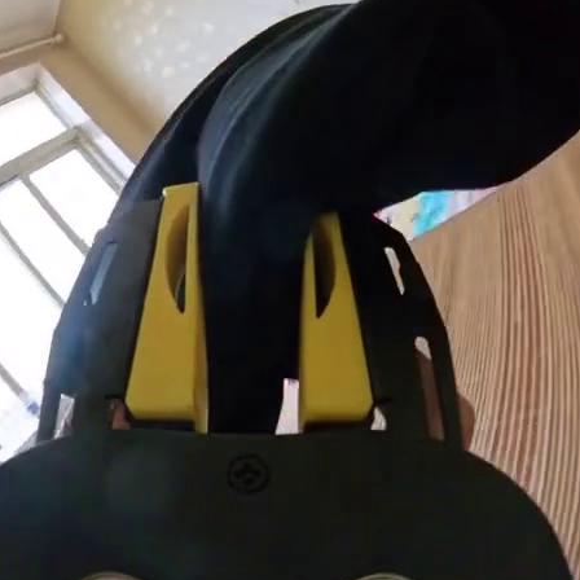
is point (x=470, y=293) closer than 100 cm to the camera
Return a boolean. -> true
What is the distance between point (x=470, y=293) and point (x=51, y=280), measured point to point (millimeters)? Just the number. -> 1888
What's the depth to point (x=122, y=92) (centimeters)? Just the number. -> 198.8
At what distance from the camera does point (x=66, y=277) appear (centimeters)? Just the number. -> 173.4
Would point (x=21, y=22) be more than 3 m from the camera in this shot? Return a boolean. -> false
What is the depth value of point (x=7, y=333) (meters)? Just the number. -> 1.478
